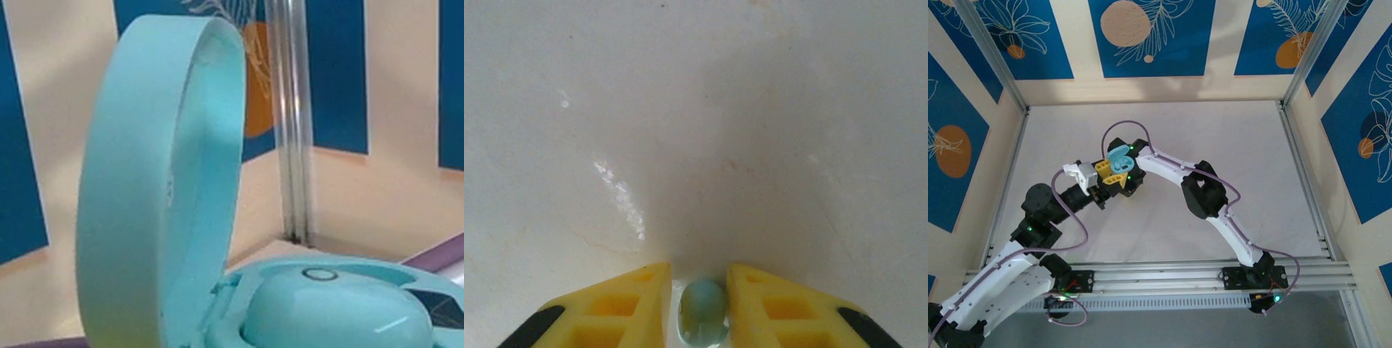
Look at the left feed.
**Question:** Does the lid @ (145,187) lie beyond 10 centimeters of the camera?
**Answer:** No

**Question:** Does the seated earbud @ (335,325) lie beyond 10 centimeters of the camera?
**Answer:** No

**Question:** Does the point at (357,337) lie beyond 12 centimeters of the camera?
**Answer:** No

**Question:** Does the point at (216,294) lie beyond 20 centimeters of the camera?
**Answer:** No

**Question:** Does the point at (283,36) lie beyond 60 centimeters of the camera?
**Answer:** Yes

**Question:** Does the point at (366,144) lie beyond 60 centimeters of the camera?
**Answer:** Yes

